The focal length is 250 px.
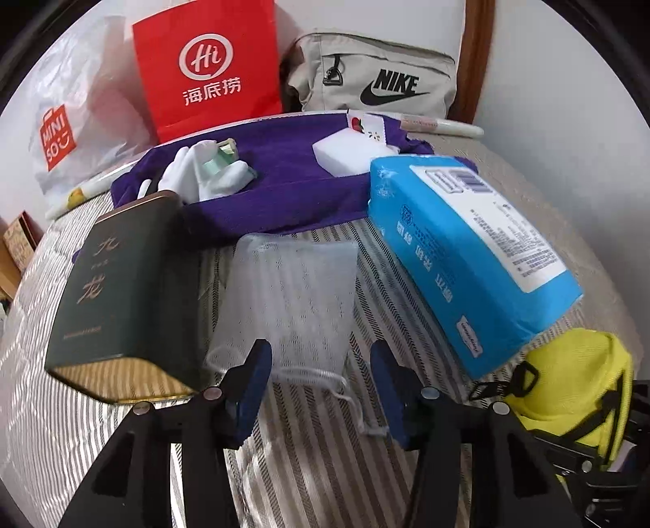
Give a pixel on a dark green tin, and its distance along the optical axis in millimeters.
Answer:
[122, 284], 87 millimeters

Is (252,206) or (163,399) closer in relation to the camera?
(163,399)

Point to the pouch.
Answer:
[577, 374]

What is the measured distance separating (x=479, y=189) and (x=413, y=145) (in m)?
0.134

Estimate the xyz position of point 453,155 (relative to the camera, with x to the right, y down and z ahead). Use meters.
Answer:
(0.212, -0.204, 0.322)

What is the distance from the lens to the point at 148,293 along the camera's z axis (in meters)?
0.091

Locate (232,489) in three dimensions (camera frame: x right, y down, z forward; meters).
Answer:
(-0.045, 0.104, 0.088)

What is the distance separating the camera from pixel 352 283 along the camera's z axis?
0.166m

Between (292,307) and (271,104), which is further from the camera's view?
(271,104)

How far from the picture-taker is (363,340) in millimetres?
140

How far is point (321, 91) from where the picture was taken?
1.064ft

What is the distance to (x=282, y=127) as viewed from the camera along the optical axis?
29.7 cm

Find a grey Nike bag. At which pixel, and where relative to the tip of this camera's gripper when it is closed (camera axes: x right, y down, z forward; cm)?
(378, 77), offset (9.6, -37.6, 17.4)

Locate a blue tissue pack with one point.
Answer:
(471, 260)

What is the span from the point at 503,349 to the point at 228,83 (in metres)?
0.453

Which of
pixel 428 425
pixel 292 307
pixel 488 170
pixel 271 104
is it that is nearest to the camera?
pixel 428 425

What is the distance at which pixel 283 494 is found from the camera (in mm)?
88

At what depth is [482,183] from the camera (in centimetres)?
14.7

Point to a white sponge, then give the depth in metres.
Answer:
(349, 152), 0.209 metres

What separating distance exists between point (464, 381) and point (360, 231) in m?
0.136

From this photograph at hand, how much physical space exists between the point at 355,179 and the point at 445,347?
13.5 centimetres

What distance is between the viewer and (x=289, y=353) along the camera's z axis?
135 mm

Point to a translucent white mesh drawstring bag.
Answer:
(293, 293)
